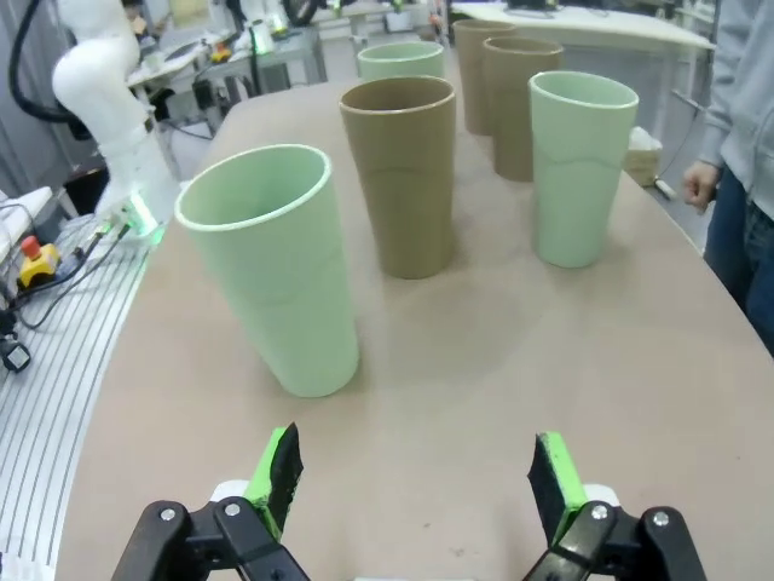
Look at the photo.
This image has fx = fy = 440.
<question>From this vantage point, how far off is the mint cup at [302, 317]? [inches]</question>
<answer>10</answer>
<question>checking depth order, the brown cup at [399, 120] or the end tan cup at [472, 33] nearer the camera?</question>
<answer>brown cup</answer>
